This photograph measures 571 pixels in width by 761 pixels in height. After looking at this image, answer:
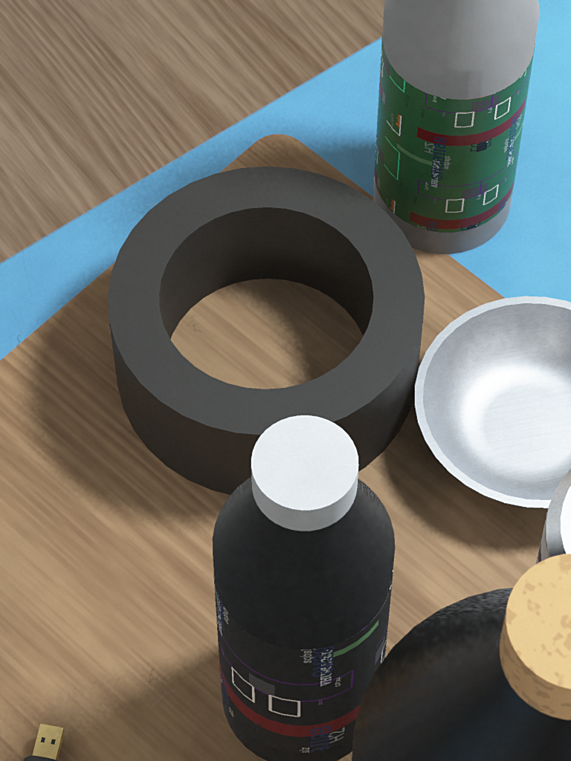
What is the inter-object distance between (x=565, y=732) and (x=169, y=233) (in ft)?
1.27

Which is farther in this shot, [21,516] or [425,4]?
[21,516]

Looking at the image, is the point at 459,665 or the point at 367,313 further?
the point at 367,313

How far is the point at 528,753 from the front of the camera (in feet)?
1.56

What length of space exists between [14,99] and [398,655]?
5.243 feet

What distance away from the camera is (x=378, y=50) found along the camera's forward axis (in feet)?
3.02

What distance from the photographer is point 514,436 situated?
82.7cm

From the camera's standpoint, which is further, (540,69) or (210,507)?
(540,69)

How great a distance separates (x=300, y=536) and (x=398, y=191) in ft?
0.78

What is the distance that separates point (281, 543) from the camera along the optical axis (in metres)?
0.65

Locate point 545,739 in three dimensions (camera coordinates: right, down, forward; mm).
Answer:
(54, 74, 471)

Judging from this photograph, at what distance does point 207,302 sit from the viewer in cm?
86.1

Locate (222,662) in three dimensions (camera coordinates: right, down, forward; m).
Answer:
(-0.020, 0.091, 0.735)

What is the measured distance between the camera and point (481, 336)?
834 millimetres

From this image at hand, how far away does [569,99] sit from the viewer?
90.9 centimetres

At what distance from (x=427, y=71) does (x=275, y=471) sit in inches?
7.94

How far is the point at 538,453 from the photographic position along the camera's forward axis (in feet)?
2.70
